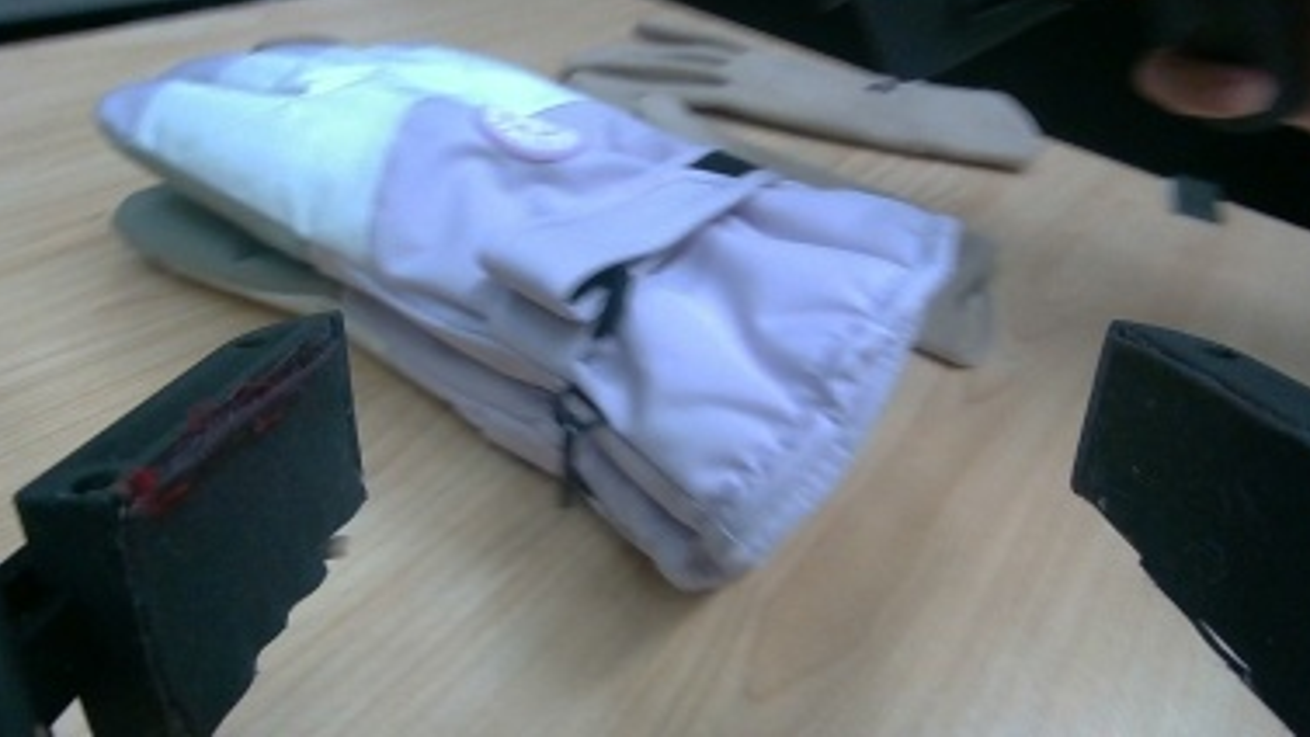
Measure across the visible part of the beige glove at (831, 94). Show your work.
True span ≈ 24.5 cm
Edges: (582, 52), (1038, 129)
Apparent span = √((1038 − 582)² + (129 − 52)²) = 462 px
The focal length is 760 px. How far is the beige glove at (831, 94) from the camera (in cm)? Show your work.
Depth = focal length × true span / apparent span = 760 × 24.5 / 462 = 40.3 cm
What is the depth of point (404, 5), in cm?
49.1
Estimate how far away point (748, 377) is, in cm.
15.2
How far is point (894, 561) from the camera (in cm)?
19.5
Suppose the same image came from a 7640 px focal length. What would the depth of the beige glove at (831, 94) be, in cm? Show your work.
Depth = focal length × true span / apparent span = 7640 × 24.5 / 462 = 405.2 cm
